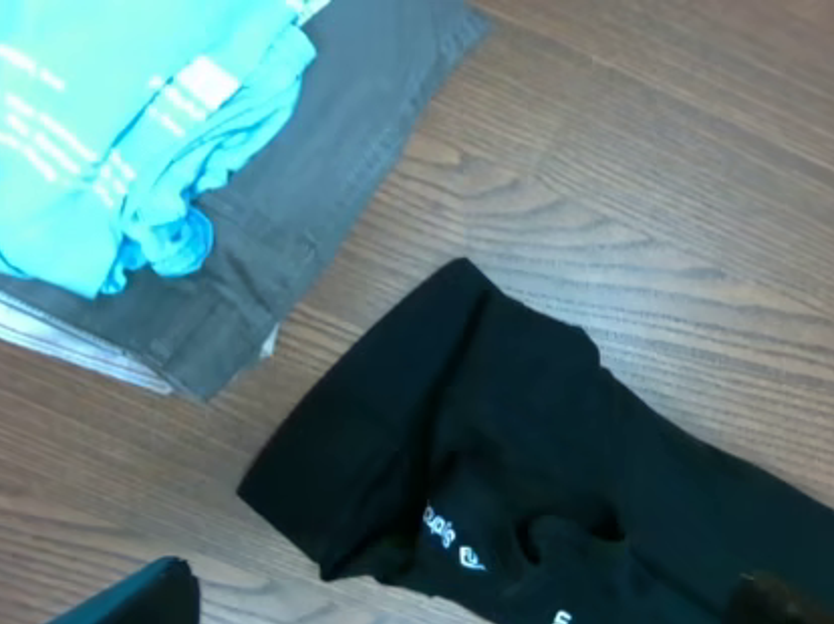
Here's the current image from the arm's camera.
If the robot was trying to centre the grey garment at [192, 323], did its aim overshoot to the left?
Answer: no
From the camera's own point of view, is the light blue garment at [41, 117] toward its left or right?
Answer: left
